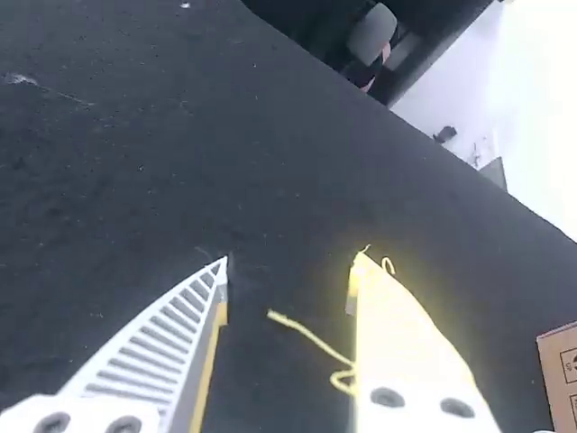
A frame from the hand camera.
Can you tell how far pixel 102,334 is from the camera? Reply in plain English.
Somewhere near 18.7 cm.
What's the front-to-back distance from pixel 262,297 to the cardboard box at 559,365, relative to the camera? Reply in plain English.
Something like 7.0 cm.
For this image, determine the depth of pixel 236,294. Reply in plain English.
I'd estimate 23.0 cm.
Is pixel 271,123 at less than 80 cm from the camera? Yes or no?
yes
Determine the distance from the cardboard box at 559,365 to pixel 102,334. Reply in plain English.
Straight line: 32.1 cm.
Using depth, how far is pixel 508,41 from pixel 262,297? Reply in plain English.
I'd say 148.8 cm.
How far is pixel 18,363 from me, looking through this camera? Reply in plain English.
Approximately 16.5 cm.
